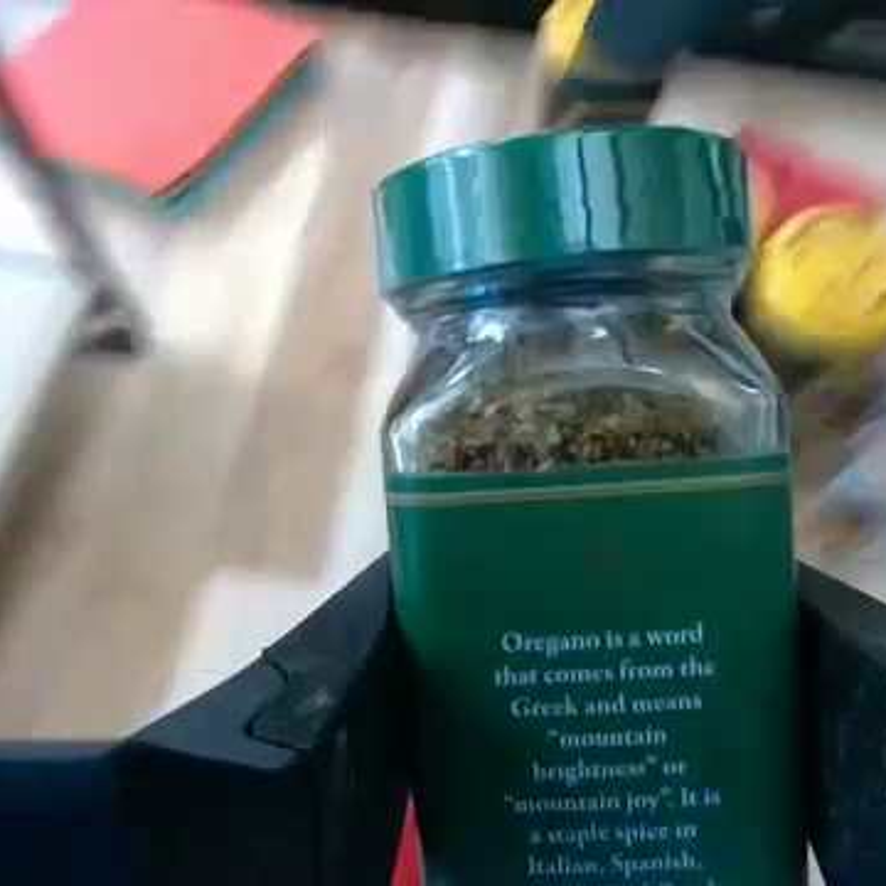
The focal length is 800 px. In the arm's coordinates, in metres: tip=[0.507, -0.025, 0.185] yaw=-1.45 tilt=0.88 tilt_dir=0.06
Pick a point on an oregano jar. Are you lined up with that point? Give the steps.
Oregano jar: pixel (584, 468)
Spot straight below the gripper: (584, 588)
Error right in the image ≈ -0.005 m
Error up in the image ≈ -0.002 m
Image right, in the arm's axes = (cos(yaw), sin(yaw)) = (cos(-1.45), sin(-1.45)) = (0.121, -0.993)
Image up, in the arm's axes = (-sin(yaw), cos(yaw)) = (0.993, 0.121)
Move = error right * image right + error up * image up = -0.005 * (0.121, -0.993) + (-0.002) * (0.993, 0.121) = (-0.003, 0.005) m
Target = tip + move = (0.507, -0.025) + (-0.003, 0.005) = (0.504, -0.020) m
Distance to move = sqrt((-0.003)^2 + 0.005^2) = 0.006 m
Lined up (within 0.02 m)? 0.006 < 0.02, so yes
